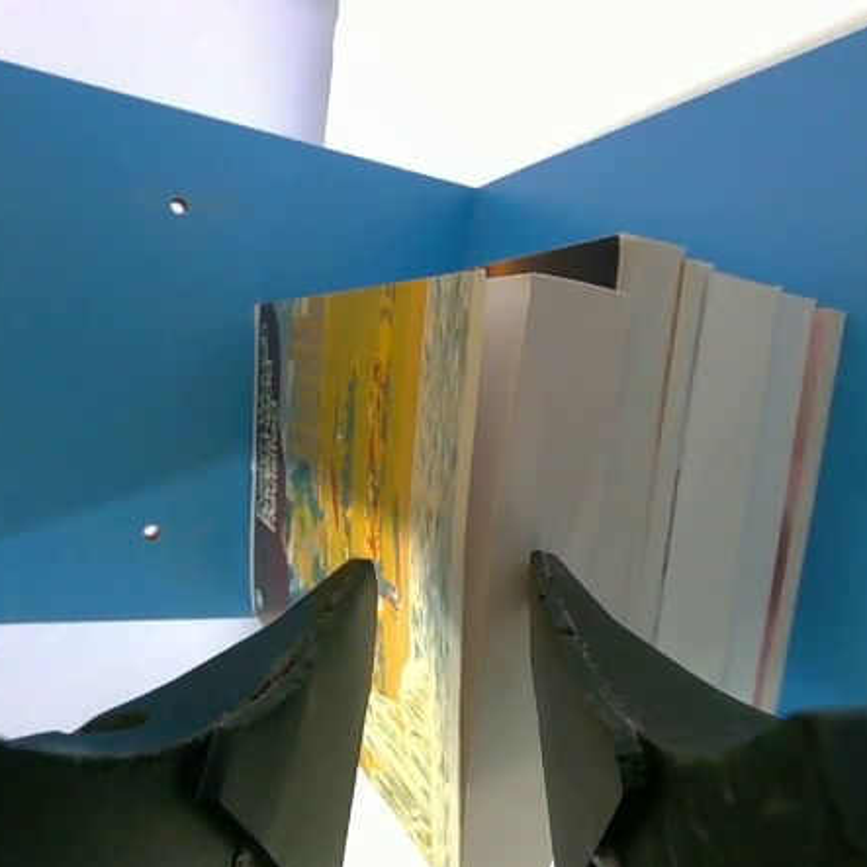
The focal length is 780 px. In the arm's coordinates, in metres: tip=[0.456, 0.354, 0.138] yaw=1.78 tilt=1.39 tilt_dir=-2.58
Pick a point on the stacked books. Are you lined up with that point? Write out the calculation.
Stacked books: at (631, 509)
Going straight down, the gripper lands at: (663, 592)
Error right in the picture ≈ 0.012 m, ignoring height (the point only appears left of the landing spot because of the viewpoint)
Error up in the picture ≈ 0.014 m
Picture right, in the arm's axes = (cos(yaw), sin(yaw)) = (cos(1.78), sin(1.78)) = (-0.208, 0.978)
Picture up, in the arm's axes = (-sin(yaw), cos(yaw)) = (-0.978, -0.208)
Move = error right · picture right + error up · picture up = 0.012 · (-0.208, 0.978) + 0.014 · (-0.978, -0.208) = (-0.016, 0.009) m
Goal = tip + move = (0.456, 0.354) + (-0.016, 0.009) = (0.440, 0.363) m
Distance to move = √((-0.016)² + 0.009²) = 0.018 m
Lined up (within 0.02 m)? 0.018 < 0.02, so yes
